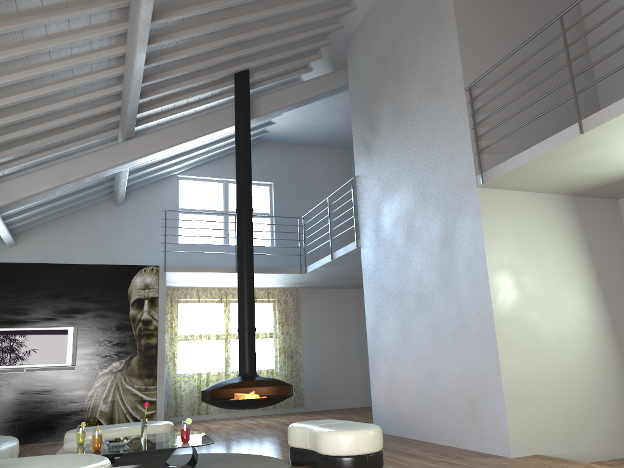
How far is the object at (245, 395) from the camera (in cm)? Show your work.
Endpoints: (233, 397), (259, 395)
Actual size ≈ 33.7 cm
Size in pixels = √((259 − 233)² + (397 − 395)²) = 26 px
Focal length ≈ 540 px
Depth = focal length × actual size ÷ size in pixels = 540 × 33.7 ÷ 26 = 699.9 cm
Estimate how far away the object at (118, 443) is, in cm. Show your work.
Endpoints: (106, 443), (127, 441)
Actual size ≈ 17.5 cm
Size in pixels = √((127 − 106)² + (443 − 441)²) = 21 px
Depth = focal length × actual size ÷ size in pixels = 540 × 17.5 ÷ 21 = 450.0 cm
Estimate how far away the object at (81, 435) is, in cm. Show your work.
Endpoints: (81, 422), (81, 445)
Actual size ≈ 20.1 cm
Size in pixels = 445 − 422 = 23 px
Depth = focal length × actual size ÷ size in pixels = 540 × 20.1 ÷ 23 = 471.9 cm
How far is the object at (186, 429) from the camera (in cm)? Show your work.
Endpoints: (187, 418), (184, 443)
Actual size ≈ 20.7 cm
Size in pixels = √((187 − 184)² + (443 − 418)²) = 25 px
Depth = focal length × actual size ÷ size in pixels = 540 × 20.7 ÷ 25 = 447.1 cm
